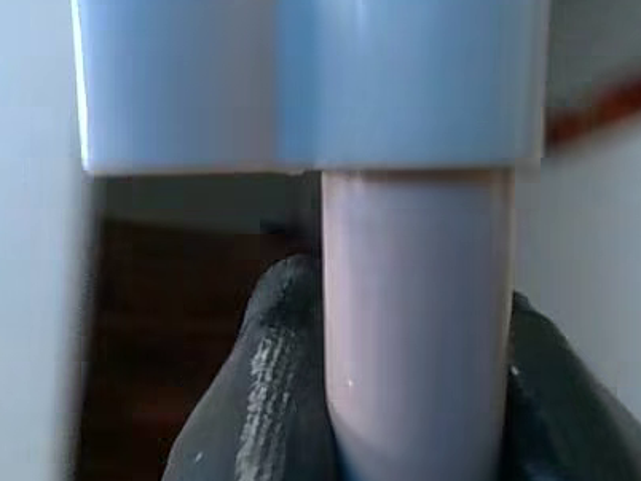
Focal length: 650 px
If I'm looking through this camera, how far away is pixel (259,394) (cm)? No need to be exact. Return JSON.
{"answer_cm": 6}

please estimate depth for pixel (463,312)
Answer in cm. No need to be exact. Return JSON.
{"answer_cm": 6}

Find the distance between pixel (511,430) and the camera. Answer in cm. No need to be exact. Return JSON.
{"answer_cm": 6}

Estimate the distance between the camera and pixel (372,360). Answer in cm. No need to be exact. Return JSON.
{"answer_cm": 6}

Quick sanity check: pixel (490,314) more than 3 centimetres out from the camera? Return JSON.
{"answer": true}

Distance of pixel (289,391) from the lens (cm)? No need to be exact. Return JSON.
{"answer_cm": 6}

How far is pixel (420,454) from where the picture was taken (cm)? No need to be exact. Return JSON.
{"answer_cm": 6}

